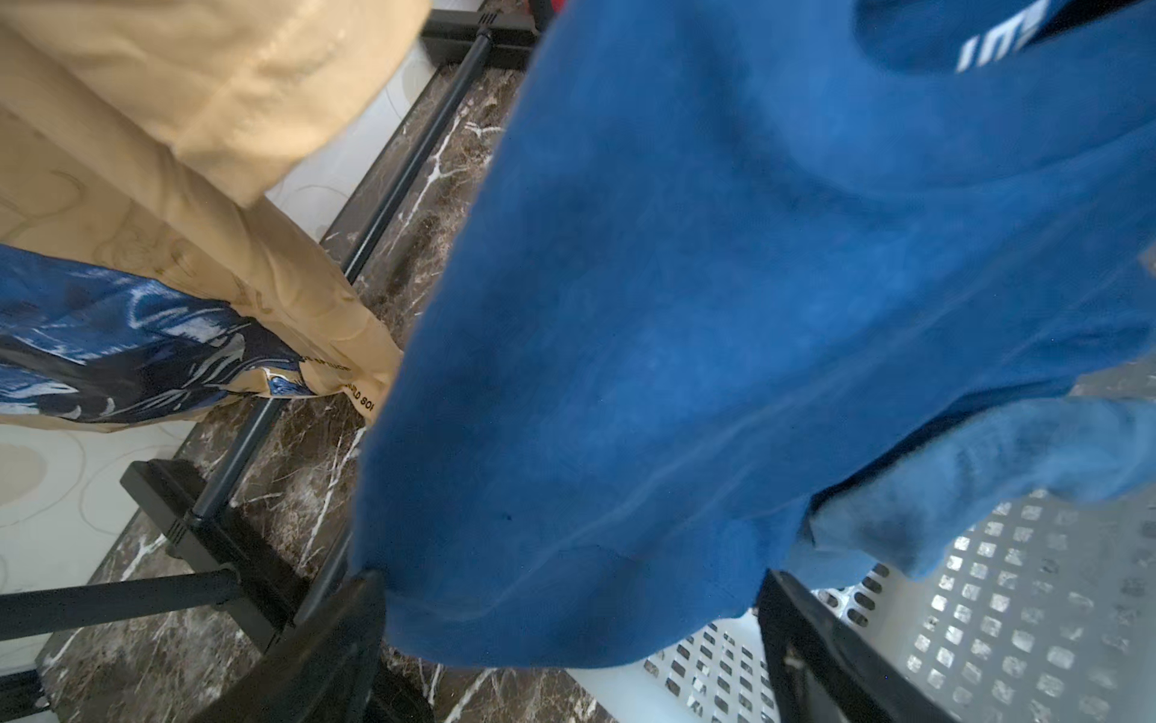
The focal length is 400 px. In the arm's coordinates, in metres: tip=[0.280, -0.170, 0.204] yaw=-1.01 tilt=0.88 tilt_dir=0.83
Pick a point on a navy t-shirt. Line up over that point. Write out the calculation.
Navy t-shirt: pixel (804, 237)
Going straight down, the gripper lands at: (664, 549)
Offset right in the image ≈ 0.052 m
Offset up in the image ≈ 0.052 m
Image right, in the arm's axes = (cos(yaw), sin(yaw)) = (cos(-1.01), sin(-1.01)) = (0.532, -0.847)
Image up, in the arm's axes = (-sin(yaw), cos(yaw)) = (0.847, 0.532)
Move = offset right · image right + offset up · image up = 0.052 · (0.532, -0.847) + 0.052 · (0.847, 0.532) = (0.072, -0.016) m
Goal = tip + move = (0.280, -0.170) + (0.072, -0.016) = (0.352, -0.186) m
Length of the move = √(0.072² + (-0.016)²) = 0.074 m
Lined up to begin with (within 0.02 m)? 0.074 ≥ 0.02, so no
